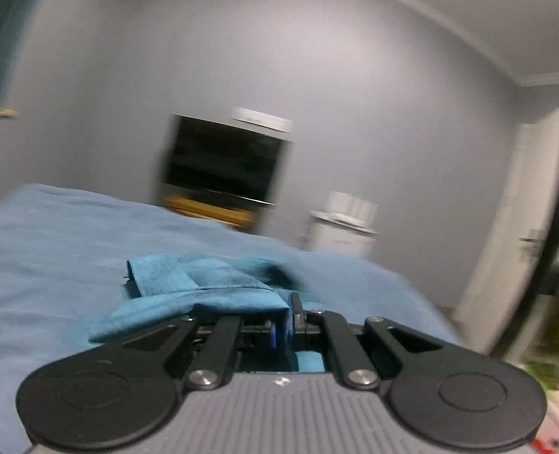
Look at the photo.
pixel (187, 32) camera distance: 5 ft
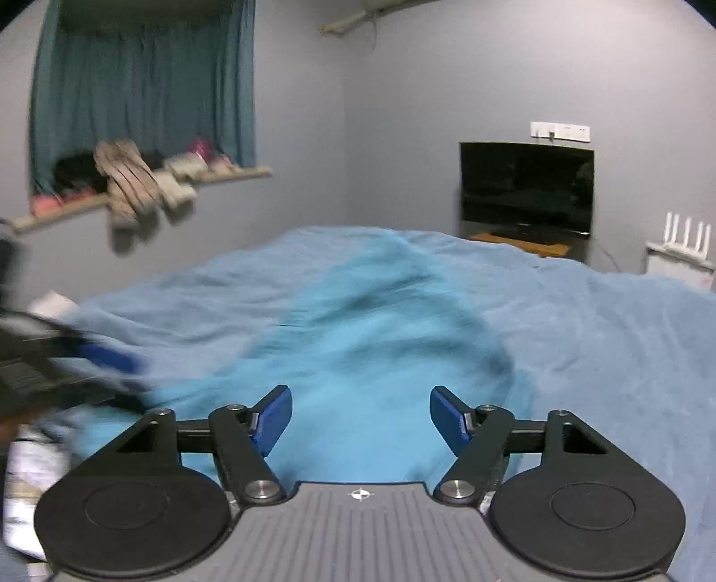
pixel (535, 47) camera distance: 4 ft
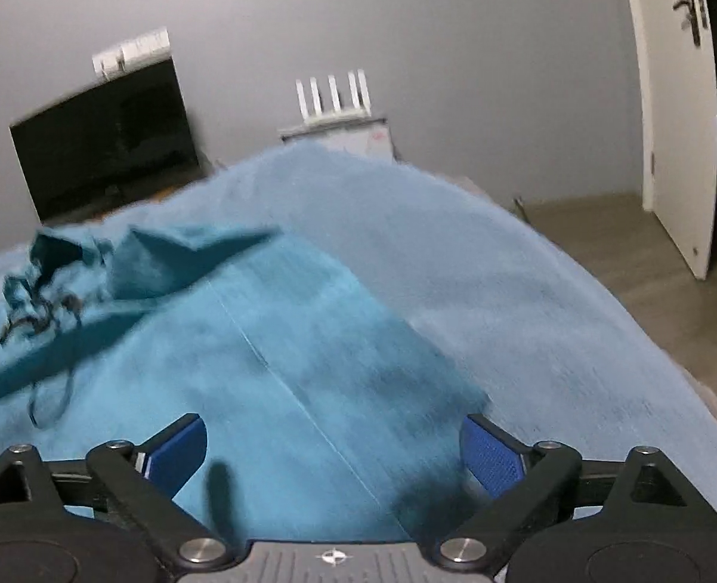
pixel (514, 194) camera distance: 6 ft
